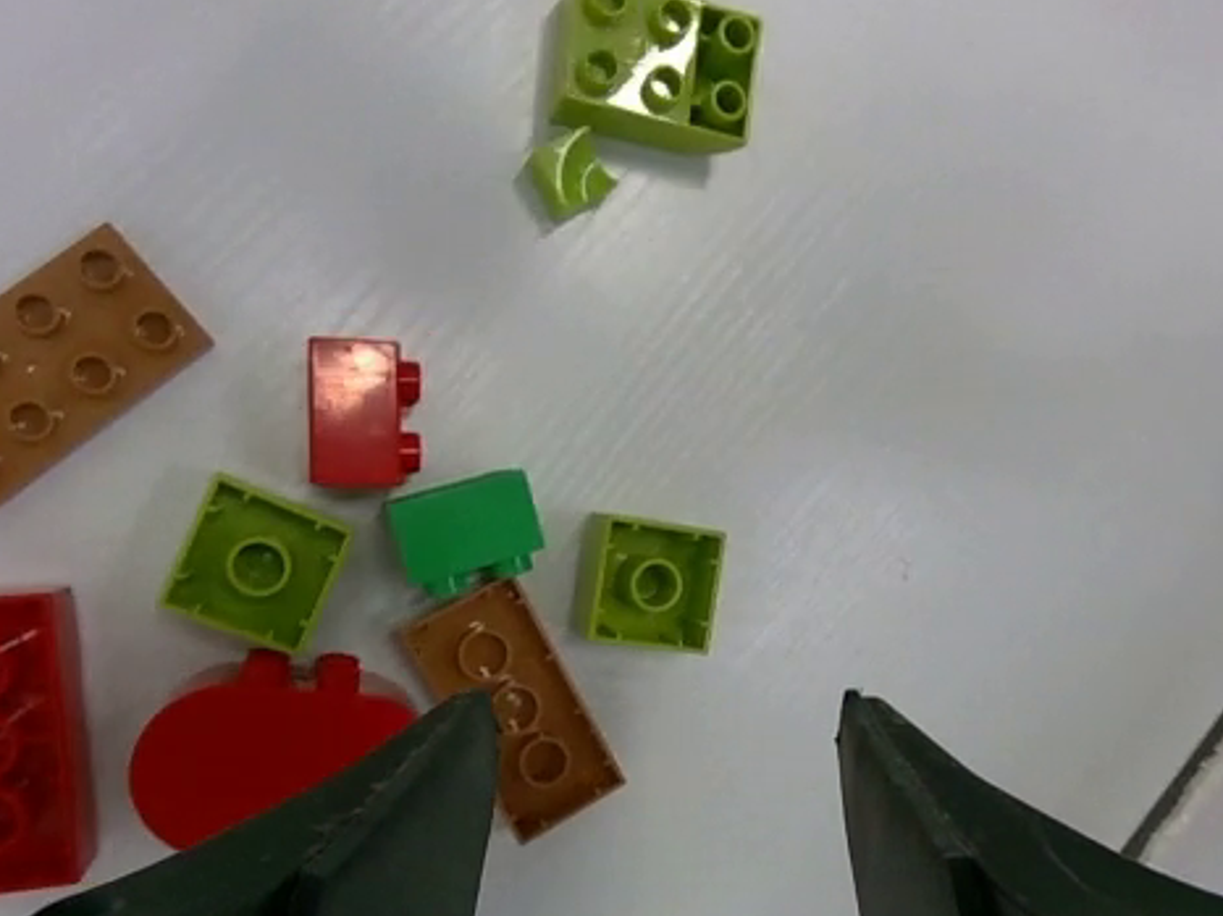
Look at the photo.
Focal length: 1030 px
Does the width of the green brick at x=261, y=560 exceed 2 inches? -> no
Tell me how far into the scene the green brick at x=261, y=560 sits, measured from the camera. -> approx. 9.0 inches
